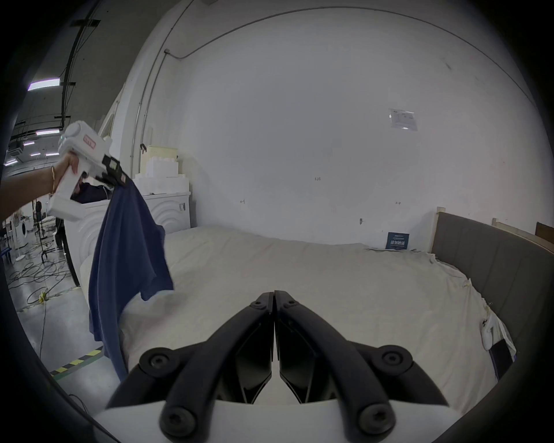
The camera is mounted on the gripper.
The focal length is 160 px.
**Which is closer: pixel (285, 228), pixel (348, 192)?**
Pixel (348, 192)

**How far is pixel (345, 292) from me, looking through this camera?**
534 mm

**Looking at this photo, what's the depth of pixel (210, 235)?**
1214 mm

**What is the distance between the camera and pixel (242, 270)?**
703 mm

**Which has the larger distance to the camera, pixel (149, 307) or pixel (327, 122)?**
Pixel (327, 122)

